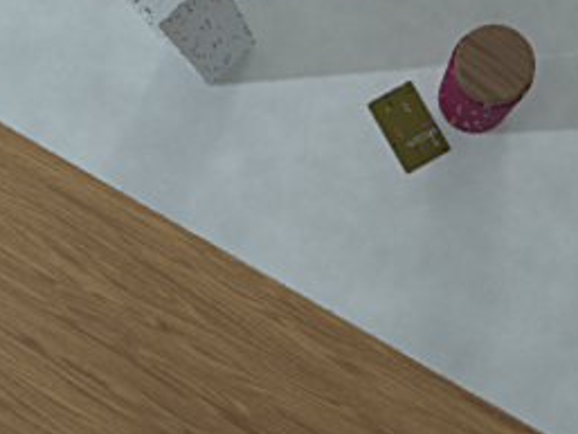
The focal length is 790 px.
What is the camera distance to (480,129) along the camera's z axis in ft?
2.531

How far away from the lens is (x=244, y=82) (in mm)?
833

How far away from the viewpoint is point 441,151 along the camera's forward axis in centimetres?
80.6

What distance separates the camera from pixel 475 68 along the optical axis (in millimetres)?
656

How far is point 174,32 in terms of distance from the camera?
26.14 inches

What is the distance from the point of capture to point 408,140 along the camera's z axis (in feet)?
2.660

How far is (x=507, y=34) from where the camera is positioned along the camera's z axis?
25.80 inches
